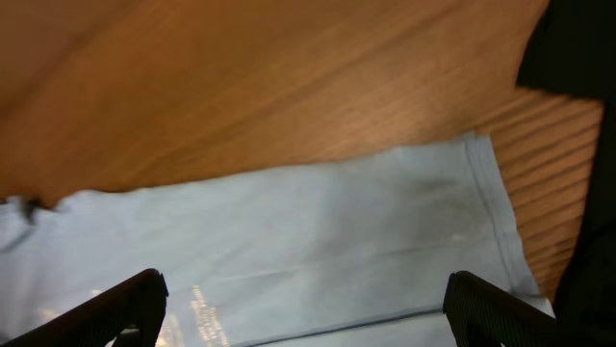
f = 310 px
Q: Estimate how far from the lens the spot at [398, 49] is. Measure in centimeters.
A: Estimated at 23.0 cm.
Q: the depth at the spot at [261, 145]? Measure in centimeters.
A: It's about 26.5 cm away.
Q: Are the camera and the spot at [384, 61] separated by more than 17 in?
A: no
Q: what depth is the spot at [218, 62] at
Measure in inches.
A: The spot at [218, 62] sits about 10.9 in away.
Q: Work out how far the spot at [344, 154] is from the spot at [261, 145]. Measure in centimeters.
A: roughly 7.1 cm
